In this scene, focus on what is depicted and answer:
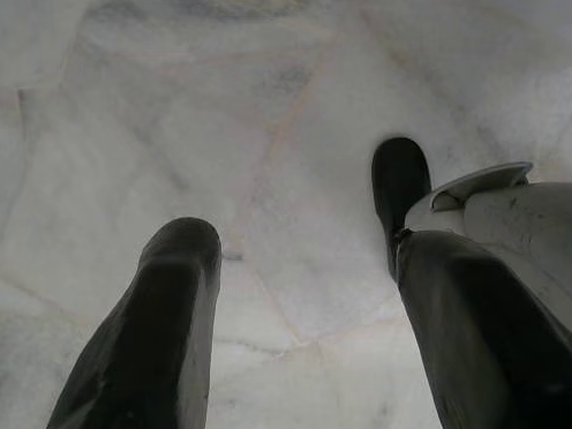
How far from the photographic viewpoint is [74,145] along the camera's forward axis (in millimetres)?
668

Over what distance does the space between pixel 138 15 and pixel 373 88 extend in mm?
334

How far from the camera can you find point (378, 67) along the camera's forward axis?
1.983 ft

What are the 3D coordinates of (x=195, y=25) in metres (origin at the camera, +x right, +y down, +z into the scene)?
(-0.122, -0.255, 0.620)

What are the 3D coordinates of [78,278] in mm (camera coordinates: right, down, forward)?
(-312, 96, 699)

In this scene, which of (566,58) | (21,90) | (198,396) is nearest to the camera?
(198,396)

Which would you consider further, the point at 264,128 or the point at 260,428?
the point at 260,428

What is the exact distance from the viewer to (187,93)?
0.636 metres

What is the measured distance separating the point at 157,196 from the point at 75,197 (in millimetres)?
128

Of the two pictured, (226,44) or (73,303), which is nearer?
(226,44)

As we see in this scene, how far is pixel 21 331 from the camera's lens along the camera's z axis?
0.725 meters

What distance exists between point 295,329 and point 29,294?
414 millimetres

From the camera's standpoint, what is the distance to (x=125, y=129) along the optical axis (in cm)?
65.5

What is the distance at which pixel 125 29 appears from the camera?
24.86 inches

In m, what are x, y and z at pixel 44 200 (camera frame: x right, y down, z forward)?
(-0.362, -0.022, 0.687)

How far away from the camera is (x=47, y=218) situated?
691 mm

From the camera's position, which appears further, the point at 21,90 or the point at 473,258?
the point at 21,90

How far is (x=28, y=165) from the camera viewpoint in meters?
0.682

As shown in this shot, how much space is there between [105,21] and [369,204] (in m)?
0.444

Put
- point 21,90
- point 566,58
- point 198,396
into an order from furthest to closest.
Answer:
1. point 21,90
2. point 566,58
3. point 198,396

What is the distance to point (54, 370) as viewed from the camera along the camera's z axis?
0.729 meters

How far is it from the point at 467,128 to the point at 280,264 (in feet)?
1.000

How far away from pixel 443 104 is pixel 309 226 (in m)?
0.236
